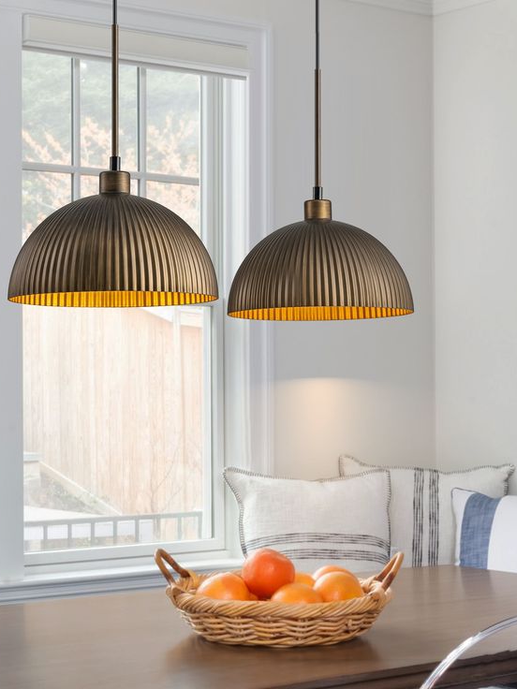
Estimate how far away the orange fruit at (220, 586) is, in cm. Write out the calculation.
Opposite edges: (196, 590), (249, 591)
Physical size ≈ 9.9 cm
Size in pixels = √((249 - 196)² + (591 - 590)²) = 53 px
Focal length ≈ 1060 px
Distance from the camera = focal length × physical size / size in pixels = 1060 × 9.9 / 53 = 198.0 cm
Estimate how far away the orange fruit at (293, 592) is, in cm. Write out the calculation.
Opposite edges: (270, 598), (322, 599)
Physical size ≈ 9.7 cm
Size in pixels = √((322 - 270)² + (599 - 598)²) = 52 px
Distance from the camera = focal length × physical size / size in pixels = 1060 × 9.7 / 52 = 197.7 cm
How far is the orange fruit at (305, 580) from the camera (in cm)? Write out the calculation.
Opposite edges: (294, 576), (314, 582)
Physical size ≈ 4.2 cm
Size in pixels = √((314 - 294)² + (582 - 576)²) = 21 px
Distance from the camera = focal length × physical size / size in pixels = 1060 × 4.2 / 21 = 212.0 cm
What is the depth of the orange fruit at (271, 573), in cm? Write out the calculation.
Opposite edges: (247, 589), (289, 559)
Physical size ≈ 10.0 cm
Size in pixels = √((289 - 247)² + (589 - 559)²) = 52 px
Distance from the camera = focal length × physical size / size in pixels = 1060 × 10.0 / 52 = 203.8 cm
